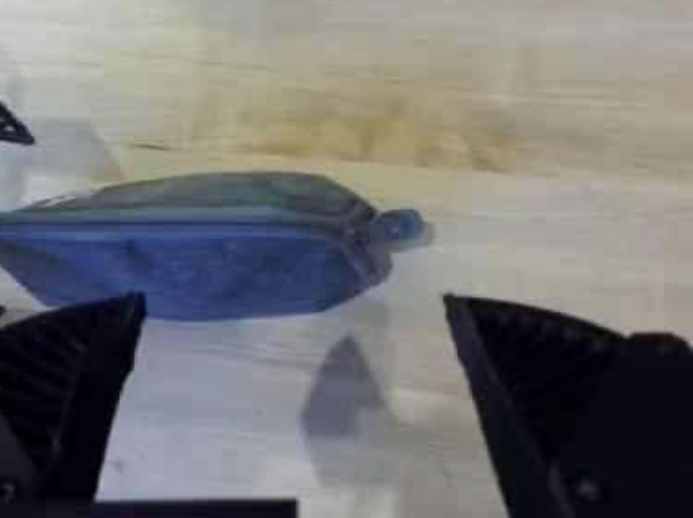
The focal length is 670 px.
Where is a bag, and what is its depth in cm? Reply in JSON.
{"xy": [190, 261], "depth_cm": 36.2}
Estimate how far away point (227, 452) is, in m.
0.411
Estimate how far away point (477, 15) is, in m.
0.438
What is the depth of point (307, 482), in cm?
39.7
